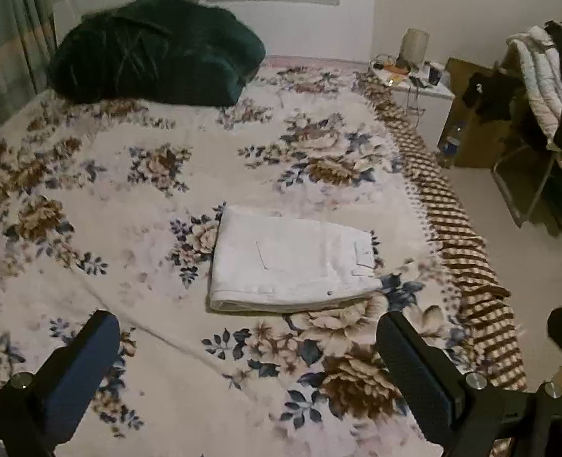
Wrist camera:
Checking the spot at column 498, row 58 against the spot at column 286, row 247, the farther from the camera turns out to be the spot at column 498, row 58.
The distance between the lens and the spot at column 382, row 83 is 153.3 cm.
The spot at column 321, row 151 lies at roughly 102.7 cm from the camera.
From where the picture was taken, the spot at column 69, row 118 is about 107.7 cm away.
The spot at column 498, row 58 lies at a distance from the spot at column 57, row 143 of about 281.8 cm.
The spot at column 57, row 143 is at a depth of 96.0 cm.
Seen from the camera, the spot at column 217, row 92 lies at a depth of 119.7 cm.
